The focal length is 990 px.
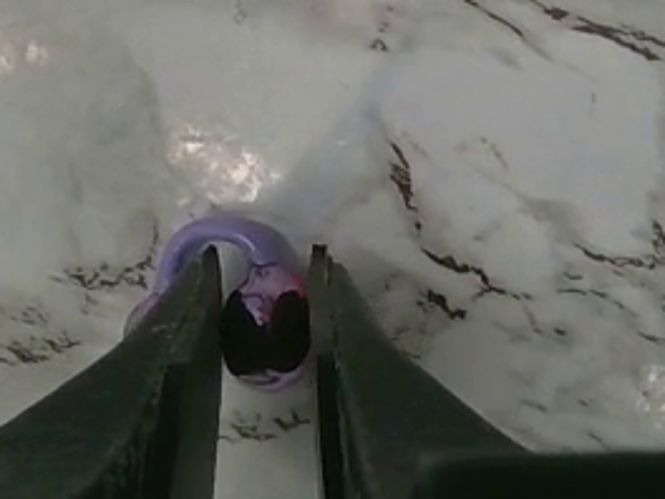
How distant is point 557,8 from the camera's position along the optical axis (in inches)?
5.47

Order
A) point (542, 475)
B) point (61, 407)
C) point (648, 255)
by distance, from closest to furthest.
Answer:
1. point (542, 475)
2. point (61, 407)
3. point (648, 255)

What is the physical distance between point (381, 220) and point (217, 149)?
28 millimetres

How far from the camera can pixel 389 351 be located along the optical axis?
0.109 m

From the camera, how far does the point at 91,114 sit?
15.6 centimetres

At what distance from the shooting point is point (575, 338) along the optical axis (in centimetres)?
15.3

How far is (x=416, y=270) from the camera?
154 mm

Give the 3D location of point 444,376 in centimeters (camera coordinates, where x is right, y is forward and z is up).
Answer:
(1.8, 15.9, -2.0)

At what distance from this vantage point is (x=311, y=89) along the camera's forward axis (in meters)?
0.149

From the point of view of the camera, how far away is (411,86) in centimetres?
14.6

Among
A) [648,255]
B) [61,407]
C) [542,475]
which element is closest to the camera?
[542,475]

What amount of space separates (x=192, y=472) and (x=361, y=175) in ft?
0.182

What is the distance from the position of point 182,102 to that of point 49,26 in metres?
0.025

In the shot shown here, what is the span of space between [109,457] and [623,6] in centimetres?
9.6

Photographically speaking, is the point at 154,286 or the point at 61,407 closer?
the point at 61,407

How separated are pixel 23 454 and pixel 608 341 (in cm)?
9.7

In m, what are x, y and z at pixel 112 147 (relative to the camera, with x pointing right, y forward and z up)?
(-0.035, 0.157, 0.016)

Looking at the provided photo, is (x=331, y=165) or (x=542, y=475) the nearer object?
(x=542, y=475)

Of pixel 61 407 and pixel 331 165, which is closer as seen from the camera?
pixel 61 407

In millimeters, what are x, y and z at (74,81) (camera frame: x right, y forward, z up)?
(-41, 155, 27)

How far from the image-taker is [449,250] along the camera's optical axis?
0.152 metres

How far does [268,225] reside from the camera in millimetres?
156
